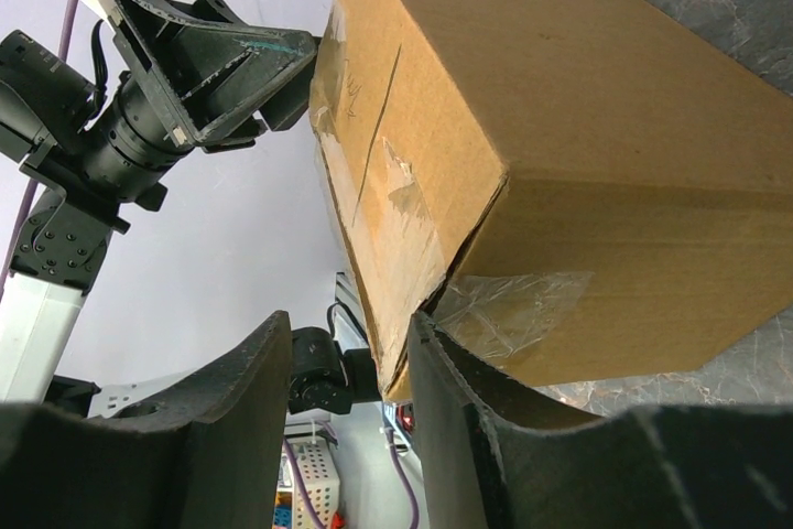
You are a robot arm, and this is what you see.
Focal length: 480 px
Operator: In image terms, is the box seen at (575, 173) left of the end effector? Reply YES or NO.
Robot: NO
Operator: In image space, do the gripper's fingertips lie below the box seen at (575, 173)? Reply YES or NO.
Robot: YES.
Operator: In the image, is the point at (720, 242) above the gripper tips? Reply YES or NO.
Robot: YES.
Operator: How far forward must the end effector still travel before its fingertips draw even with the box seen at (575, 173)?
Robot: For the fingertips to be even with the box seen at (575, 173), the arm must advance 0.6 centimeters.
